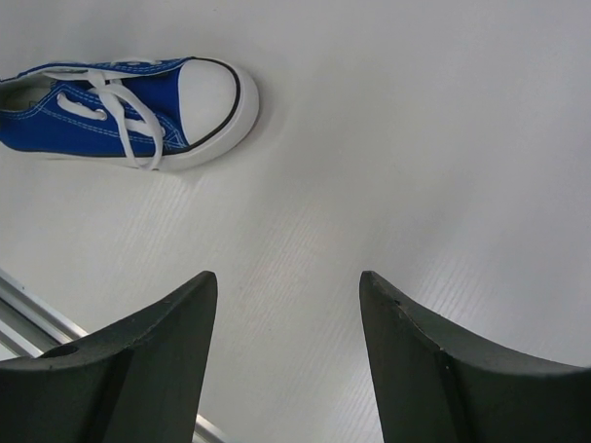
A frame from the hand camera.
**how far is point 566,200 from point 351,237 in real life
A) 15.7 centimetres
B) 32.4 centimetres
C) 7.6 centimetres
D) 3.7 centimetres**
A) 15.7 centimetres

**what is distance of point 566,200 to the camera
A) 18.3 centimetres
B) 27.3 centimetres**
B) 27.3 centimetres

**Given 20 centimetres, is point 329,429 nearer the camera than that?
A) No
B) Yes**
A) No

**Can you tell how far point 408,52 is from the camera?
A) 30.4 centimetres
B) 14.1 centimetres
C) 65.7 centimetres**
A) 30.4 centimetres

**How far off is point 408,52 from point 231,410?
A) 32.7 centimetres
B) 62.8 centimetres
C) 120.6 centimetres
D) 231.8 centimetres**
A) 32.7 centimetres

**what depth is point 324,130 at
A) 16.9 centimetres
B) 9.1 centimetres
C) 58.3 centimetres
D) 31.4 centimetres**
D) 31.4 centimetres

